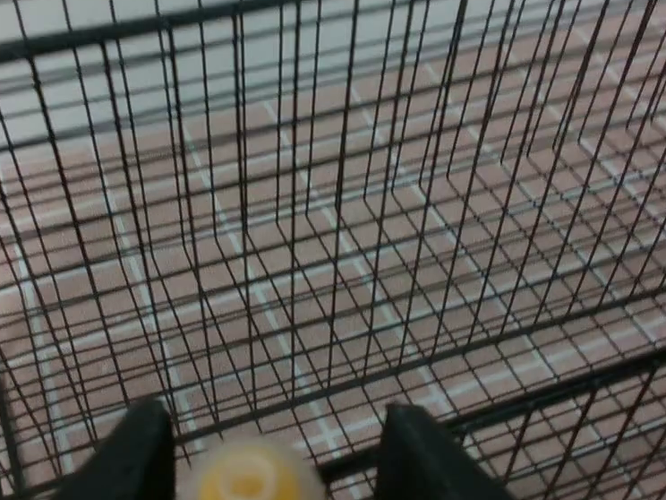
distance camera the spot at pixel (434, 326)
(Unit: inches) Number only. -> 14.4
camera to the spot at pixel (567, 184) distance pls
(Unit: inches) Number only. -> 17.4
whats closer to the camera the spot at pixel (135, 310) or the spot at pixel (280, 197) -> spot at pixel (135, 310)
how far between the spot at pixel (135, 310) and the spot at pixel (567, 184)
(Unit: inches) Number only. -> 9.4
For this image, determine the depth of the spot at pixel (236, 379). (Unit: inches) Number only. -> 13.2
What's the depth of the spot at pixel (619, 493) in this frame? (Unit: inches) Number only. -> 12.5
So how far away from us is the spot at pixel (482, 273) in this picture? (Unit: inches) Number only. -> 15.3
